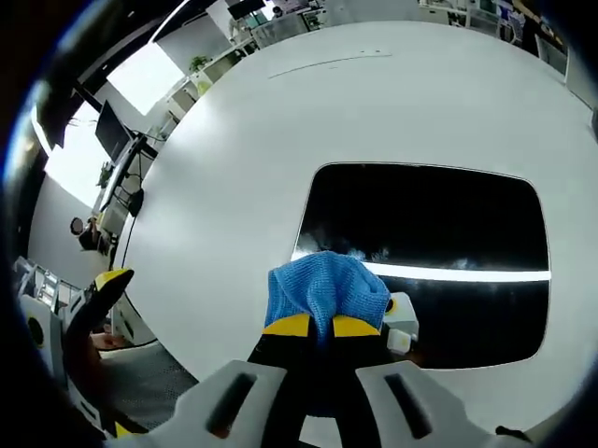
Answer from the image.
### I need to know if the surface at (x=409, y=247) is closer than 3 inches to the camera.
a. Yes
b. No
b. No

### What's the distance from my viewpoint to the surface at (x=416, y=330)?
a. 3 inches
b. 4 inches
b. 4 inches

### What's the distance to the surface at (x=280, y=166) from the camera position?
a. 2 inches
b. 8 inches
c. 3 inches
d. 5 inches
b. 8 inches

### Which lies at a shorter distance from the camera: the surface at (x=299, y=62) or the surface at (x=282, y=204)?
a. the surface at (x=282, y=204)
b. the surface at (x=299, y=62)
a. the surface at (x=282, y=204)

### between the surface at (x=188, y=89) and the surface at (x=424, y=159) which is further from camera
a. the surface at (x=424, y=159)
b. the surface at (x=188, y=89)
b. the surface at (x=188, y=89)

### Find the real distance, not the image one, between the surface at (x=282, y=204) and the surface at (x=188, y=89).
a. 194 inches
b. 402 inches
a. 194 inches

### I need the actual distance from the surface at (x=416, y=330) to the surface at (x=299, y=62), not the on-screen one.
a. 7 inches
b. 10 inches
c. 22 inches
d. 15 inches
c. 22 inches

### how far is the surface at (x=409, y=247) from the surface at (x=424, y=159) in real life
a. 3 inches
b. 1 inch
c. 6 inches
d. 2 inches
a. 3 inches

